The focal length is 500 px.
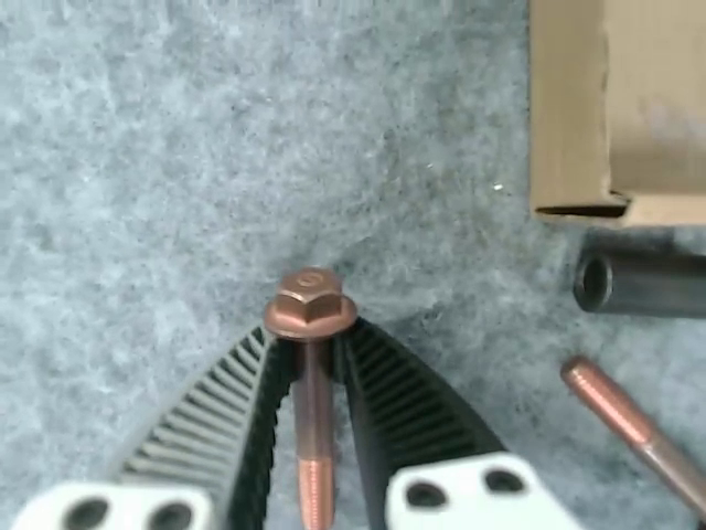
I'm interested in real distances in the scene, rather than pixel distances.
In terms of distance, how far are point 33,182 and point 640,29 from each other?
0.167 m

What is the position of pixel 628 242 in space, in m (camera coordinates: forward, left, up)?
(0.139, -0.077, 0.007)

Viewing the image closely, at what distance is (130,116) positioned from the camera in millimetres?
129

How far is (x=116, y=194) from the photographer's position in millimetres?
129

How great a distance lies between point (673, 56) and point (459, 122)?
0.063 meters

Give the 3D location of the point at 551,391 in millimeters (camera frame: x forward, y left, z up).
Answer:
(139, -56, -35)

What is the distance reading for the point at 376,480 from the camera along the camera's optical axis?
0.272 ft

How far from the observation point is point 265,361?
105 mm

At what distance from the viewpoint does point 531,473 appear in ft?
0.249

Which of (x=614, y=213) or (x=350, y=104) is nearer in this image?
(x=614, y=213)

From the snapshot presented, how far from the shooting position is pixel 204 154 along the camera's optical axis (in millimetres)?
131

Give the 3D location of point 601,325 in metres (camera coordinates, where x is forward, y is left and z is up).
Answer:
(0.139, -0.070, -0.016)

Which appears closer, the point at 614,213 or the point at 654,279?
the point at 614,213

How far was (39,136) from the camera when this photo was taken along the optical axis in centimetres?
12.8

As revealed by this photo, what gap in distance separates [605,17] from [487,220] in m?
0.054

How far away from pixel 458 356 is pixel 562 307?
32 mm

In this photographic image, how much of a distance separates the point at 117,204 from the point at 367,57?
76 mm

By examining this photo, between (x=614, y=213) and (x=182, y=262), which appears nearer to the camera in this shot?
(x=614, y=213)

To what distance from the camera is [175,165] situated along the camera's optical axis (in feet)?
0.427

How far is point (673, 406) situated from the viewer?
141mm

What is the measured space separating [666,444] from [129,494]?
13.4 cm
